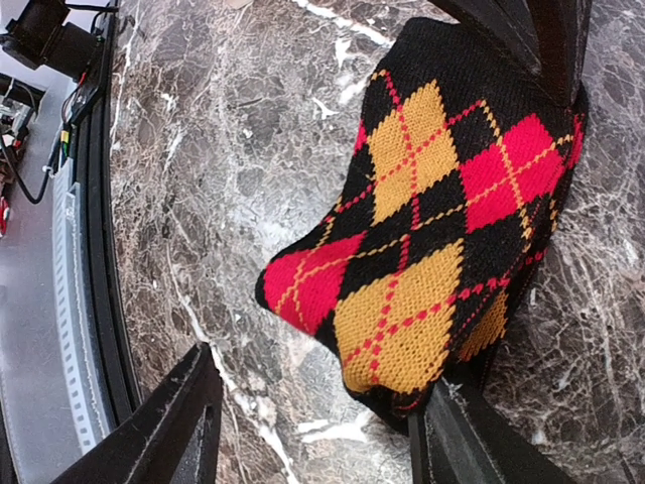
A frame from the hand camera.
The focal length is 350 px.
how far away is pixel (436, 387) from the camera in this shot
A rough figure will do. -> 64 mm
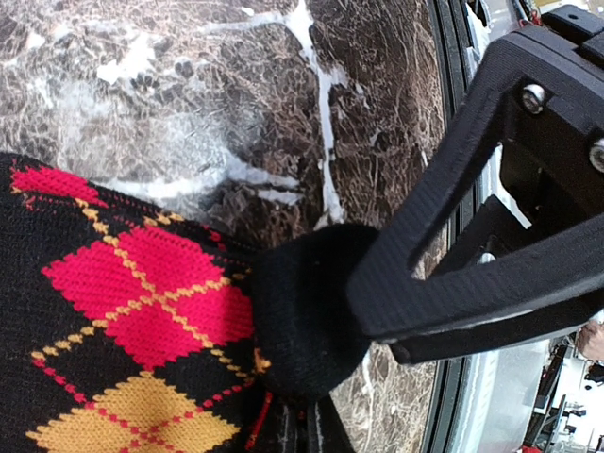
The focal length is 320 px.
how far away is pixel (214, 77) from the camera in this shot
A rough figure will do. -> 90 mm
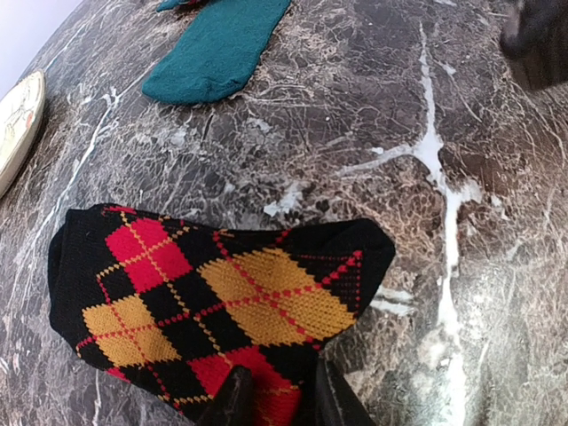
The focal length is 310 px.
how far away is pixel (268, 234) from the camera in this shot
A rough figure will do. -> 116 mm
